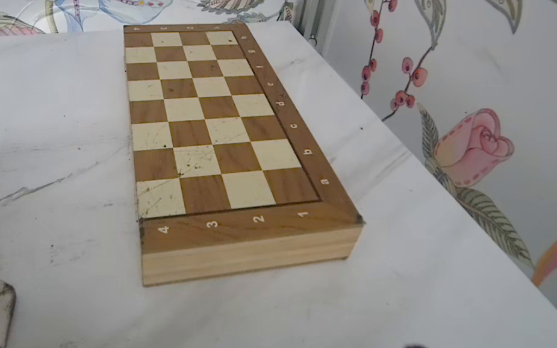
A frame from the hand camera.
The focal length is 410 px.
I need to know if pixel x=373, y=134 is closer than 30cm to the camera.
No
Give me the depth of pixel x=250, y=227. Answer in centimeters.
21.8cm
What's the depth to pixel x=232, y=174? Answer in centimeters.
24.2cm
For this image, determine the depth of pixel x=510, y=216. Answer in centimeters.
35.6cm
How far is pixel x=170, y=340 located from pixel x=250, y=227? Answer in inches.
2.6in
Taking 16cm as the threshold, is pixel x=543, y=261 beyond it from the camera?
Yes
